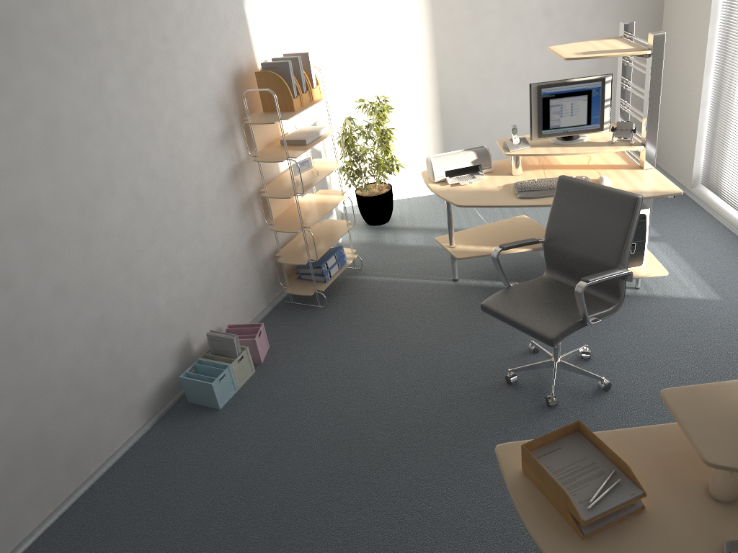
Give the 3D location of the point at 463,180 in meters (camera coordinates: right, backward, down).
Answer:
(0.65, -4.37, -0.66)

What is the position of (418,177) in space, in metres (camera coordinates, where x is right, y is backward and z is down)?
(0.47, -6.09, -0.94)

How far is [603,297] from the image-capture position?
10.9 ft

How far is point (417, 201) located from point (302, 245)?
69.3 inches

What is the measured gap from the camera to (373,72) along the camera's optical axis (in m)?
5.61

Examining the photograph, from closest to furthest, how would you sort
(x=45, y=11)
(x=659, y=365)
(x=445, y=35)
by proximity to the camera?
1. (x=45, y=11)
2. (x=659, y=365)
3. (x=445, y=35)

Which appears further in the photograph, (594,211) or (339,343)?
(339,343)

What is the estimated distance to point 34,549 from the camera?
3044mm

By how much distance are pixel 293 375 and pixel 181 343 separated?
71 centimetres

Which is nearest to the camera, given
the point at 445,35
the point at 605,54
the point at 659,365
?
the point at 659,365

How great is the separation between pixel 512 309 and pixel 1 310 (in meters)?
2.41

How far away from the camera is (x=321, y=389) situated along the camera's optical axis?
3787 mm

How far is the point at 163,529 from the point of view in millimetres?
3036

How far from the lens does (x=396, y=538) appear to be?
2.81m

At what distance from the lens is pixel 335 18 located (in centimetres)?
539

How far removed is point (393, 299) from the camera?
456 centimetres

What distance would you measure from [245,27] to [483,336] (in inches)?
98.9

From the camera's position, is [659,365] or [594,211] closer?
[594,211]

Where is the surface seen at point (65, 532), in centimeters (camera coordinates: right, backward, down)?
(-148, -311, 125)

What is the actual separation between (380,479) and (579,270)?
150 centimetres

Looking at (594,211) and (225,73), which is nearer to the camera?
(594,211)

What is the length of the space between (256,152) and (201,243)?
76 cm

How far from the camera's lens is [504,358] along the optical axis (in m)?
3.80
